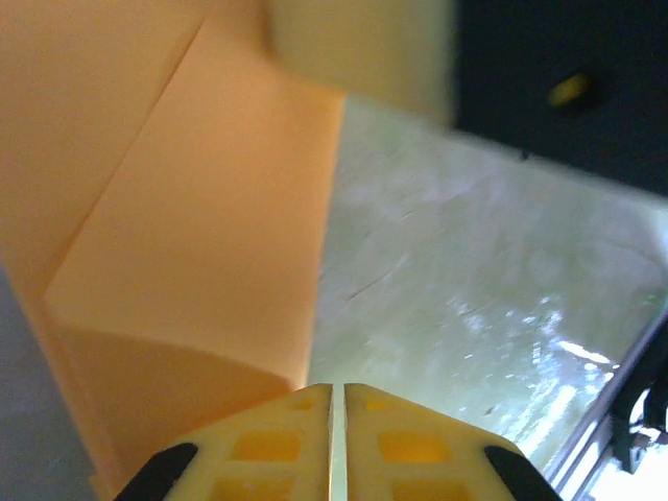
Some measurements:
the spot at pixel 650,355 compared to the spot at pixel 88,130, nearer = spot at pixel 88,130
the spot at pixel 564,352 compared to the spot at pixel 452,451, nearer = spot at pixel 452,451
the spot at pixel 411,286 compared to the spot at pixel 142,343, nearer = spot at pixel 142,343
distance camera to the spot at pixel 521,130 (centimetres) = 5.2
